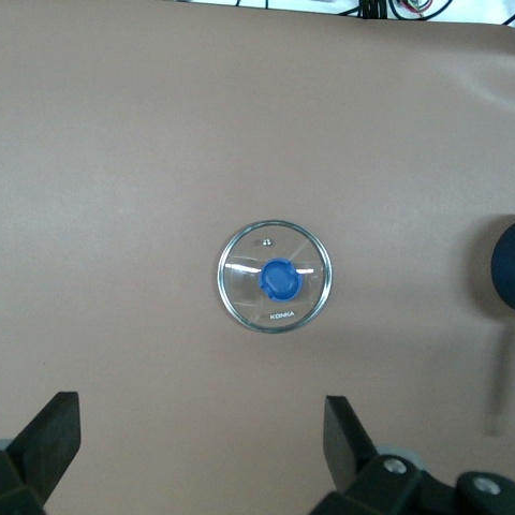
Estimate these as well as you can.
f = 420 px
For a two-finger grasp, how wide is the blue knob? 0.062 meters
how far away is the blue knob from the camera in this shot 0.584 meters
